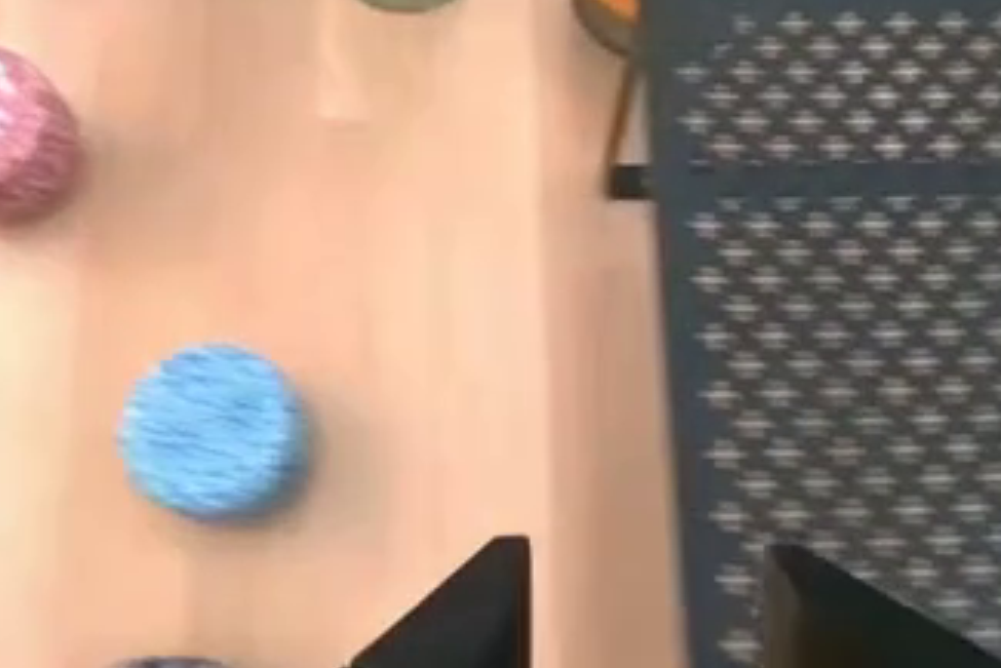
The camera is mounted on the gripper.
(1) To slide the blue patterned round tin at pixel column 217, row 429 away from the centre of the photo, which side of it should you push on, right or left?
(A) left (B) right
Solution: (B) right
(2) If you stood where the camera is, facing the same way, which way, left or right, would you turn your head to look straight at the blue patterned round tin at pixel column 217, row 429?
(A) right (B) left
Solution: (B) left
